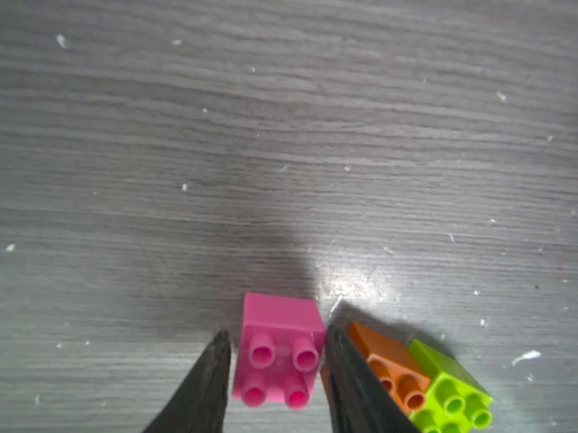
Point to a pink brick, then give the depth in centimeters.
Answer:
(279, 356), 9.0 centimeters

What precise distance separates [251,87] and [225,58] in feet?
0.040

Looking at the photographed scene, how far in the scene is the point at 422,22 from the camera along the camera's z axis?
0.089 meters

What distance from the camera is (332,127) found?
0.303 ft

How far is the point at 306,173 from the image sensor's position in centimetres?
9.5

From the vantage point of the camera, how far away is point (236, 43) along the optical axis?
0.081 m

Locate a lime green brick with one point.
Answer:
[447, 389]

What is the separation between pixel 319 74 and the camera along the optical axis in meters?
0.087

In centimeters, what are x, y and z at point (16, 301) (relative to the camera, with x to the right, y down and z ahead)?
(-10.6, 3.1, 8.9)

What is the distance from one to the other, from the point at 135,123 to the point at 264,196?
0.169 ft

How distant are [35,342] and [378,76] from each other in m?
0.167

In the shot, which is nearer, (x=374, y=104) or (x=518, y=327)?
(x=374, y=104)

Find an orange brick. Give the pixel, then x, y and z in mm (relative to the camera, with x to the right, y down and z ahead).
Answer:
[392, 359], at (41, 54, 102)

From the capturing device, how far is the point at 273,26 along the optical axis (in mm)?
81

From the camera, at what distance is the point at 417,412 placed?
108 millimetres

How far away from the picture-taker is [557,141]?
10.9 cm

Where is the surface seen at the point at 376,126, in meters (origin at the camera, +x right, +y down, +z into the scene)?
(0.034, -0.033, 0.095)

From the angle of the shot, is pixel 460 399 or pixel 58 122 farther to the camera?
pixel 460 399

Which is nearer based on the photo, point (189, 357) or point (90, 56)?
point (90, 56)

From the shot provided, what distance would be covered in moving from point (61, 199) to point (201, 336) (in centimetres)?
7.4
